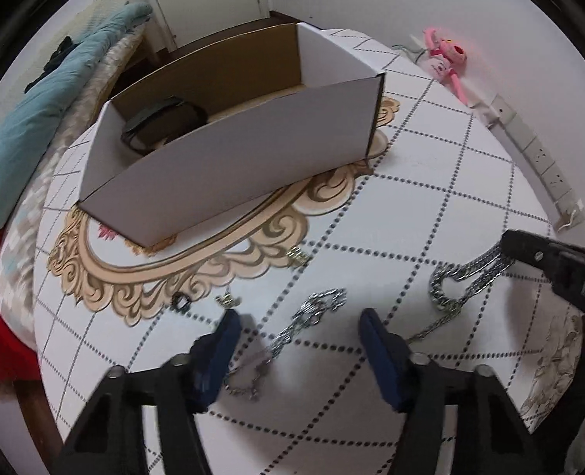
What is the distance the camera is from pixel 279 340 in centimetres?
11.7

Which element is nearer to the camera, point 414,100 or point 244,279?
point 244,279

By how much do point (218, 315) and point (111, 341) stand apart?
96mm

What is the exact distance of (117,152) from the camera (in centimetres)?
13.2

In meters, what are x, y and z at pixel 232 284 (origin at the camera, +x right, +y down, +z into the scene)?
(-0.035, 0.027, 0.132)

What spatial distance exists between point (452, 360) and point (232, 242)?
151mm

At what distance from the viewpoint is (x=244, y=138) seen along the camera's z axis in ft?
0.343

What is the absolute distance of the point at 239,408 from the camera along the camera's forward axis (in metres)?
0.104

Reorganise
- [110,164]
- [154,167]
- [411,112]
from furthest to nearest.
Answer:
[411,112]
[110,164]
[154,167]

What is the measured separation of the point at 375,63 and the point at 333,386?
31.3cm

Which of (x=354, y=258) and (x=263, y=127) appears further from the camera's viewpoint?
(x=354, y=258)

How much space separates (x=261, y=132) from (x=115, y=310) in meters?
0.155

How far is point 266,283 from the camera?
0.427 ft

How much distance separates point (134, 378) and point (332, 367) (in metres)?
0.094

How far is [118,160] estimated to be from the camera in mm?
132

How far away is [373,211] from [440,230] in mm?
46

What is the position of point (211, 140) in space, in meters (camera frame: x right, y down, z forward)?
(-0.036, -0.044, 0.097)

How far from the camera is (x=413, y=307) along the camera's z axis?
11.6 cm

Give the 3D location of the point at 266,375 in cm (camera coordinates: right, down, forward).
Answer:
(-1.4, 7.3, 11.1)

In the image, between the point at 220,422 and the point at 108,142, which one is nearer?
the point at 220,422

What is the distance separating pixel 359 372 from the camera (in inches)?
4.19

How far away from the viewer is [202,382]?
0.209 ft

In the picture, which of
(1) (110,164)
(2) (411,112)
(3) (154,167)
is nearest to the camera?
(3) (154,167)
